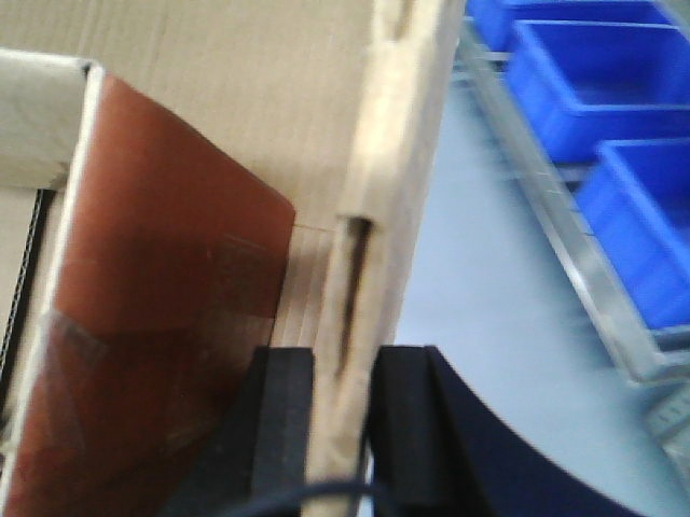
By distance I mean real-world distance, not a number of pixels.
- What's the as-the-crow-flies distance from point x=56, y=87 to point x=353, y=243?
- ~9.3cm
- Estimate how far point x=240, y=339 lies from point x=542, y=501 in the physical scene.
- ~15.7cm
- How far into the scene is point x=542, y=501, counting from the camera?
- ~6.3cm
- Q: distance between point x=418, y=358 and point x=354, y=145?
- ~4.2cm
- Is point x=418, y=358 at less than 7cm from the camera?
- no
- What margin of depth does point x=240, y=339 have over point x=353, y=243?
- ~12.1cm
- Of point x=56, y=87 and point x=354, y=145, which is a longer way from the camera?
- point x=56, y=87
